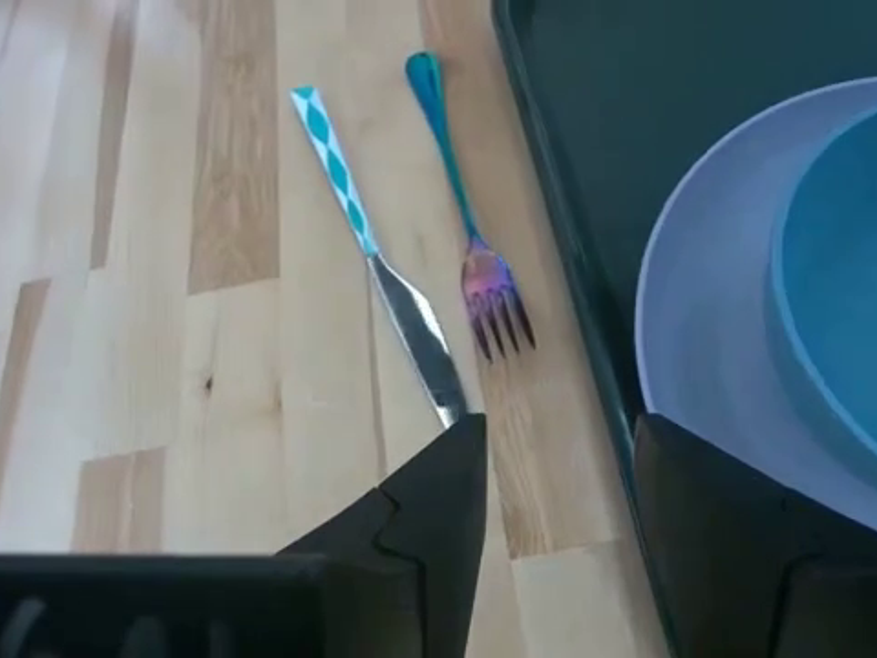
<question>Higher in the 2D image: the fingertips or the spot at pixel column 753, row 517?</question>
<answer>The fingertips are higher in the 2D image.</answer>
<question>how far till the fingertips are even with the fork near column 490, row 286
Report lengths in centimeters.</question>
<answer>Approximately 17.1 cm.</answer>
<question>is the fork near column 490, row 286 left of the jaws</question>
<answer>yep</answer>
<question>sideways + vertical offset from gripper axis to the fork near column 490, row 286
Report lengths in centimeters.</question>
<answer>Move 1.7 cm to the left and 2.1 cm down.</answer>
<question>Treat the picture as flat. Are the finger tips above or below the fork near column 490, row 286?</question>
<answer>The finger tips appear below the fork near column 490, row 286 in the picture.</answer>
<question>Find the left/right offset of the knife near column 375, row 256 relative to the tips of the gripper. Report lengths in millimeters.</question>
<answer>It's 74 mm to the left.</answer>
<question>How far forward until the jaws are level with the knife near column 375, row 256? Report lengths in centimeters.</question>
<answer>Estimated 18.8 cm.</answer>
